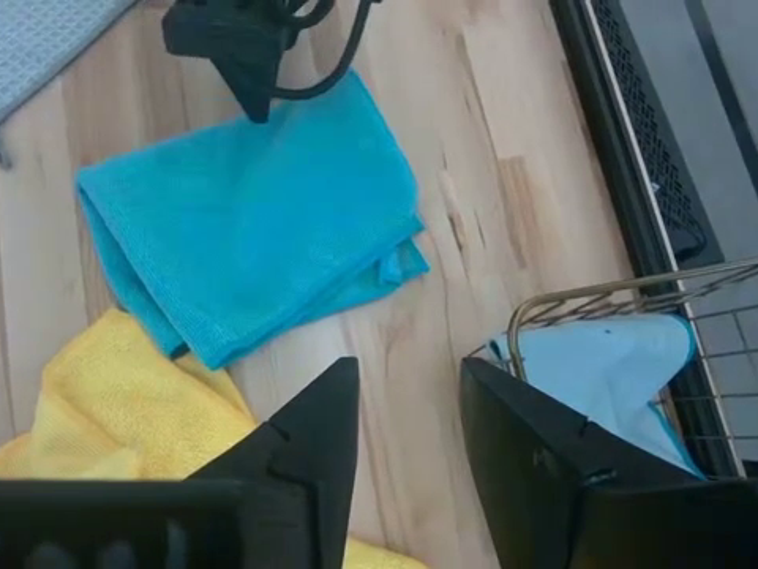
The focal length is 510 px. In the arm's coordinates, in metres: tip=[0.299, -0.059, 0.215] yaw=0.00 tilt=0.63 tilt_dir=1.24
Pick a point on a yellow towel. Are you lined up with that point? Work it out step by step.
Yellow towel: at (142, 413)
Going straight down, the gripper lands at: (293, 398)
Error right in the image ≈ -0.089 m
Error up in the image ≈ -0.010 m
Image right, in the arm's axes = (cos(yaw), sin(yaw)) = (cos(0.00), sin(0.00)) = (1.000, 0.000)
Image up, in the arm's axes = (-sin(yaw), cos(yaw)) = (0.000, 1.000)
Move = error right × image right + error up × image up = -0.089 × (1.000, 0.000) + (-0.010) × (0.000, 1.000) = (-0.089, -0.010) m
Target = tip + move = (0.299, -0.059) + (-0.089, -0.010) = (0.210, -0.069) m
Distance to move = √((-0.089)² + (-0.010)²) = 0.090 m
Lined up (within 0.02 m)? 0.090 ≥ 0.02, so no
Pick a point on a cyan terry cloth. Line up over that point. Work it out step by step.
Cyan terry cloth: at (255, 223)
Going straight down, the gripper lands at: (293, 398)
Error right in the image ≈ -0.031 m
Error up in the image ≈ 0.109 m
Image right, in the arm's axes = (cos(yaw), sin(yaw)) = (cos(0.00), sin(0.00)) = (1.000, 0.000)
Image up, in the arm's axes = (-sin(yaw), cos(yaw)) = (0.000, 1.000)
Move = error right × image right + error up × image up = -0.031 × (1.000, 0.000) + 0.109 × (0.000, 1.000) = (-0.031, 0.109) m
Target = tip + move = (0.299, -0.059) + (-0.031, 0.109) = (0.268, 0.050) m
Distance to move = √((-0.031)² + 0.109²) = 0.113 m
Lined up to begin with (within 0.02 m)? 0.113 ≥ 0.02, so no
